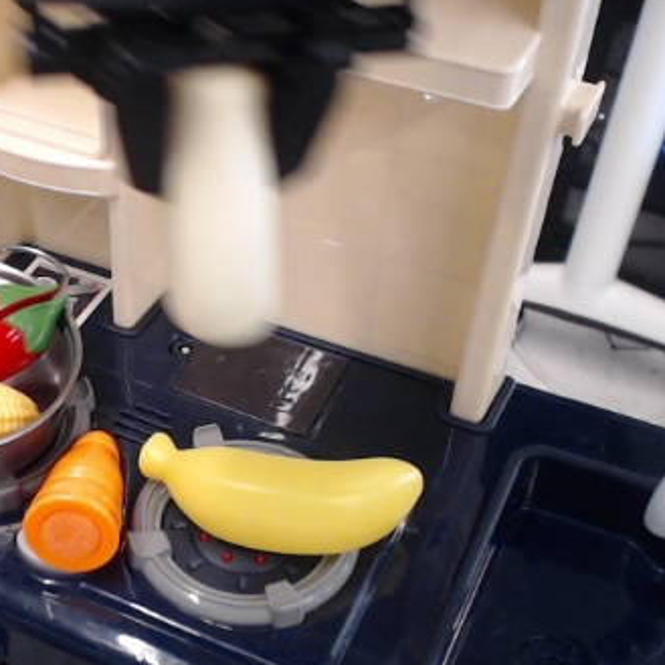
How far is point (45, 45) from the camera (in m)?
0.306
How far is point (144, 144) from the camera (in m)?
0.328
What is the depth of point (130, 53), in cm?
30.2
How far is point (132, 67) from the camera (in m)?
0.302
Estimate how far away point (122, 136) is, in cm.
32.4
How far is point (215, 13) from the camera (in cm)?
29.2
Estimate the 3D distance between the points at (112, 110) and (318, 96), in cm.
5.4
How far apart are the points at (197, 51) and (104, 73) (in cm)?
2.6
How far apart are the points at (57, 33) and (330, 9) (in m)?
0.068
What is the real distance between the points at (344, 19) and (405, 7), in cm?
1.7
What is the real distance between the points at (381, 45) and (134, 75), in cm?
6.7
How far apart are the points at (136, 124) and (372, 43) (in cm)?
6.5
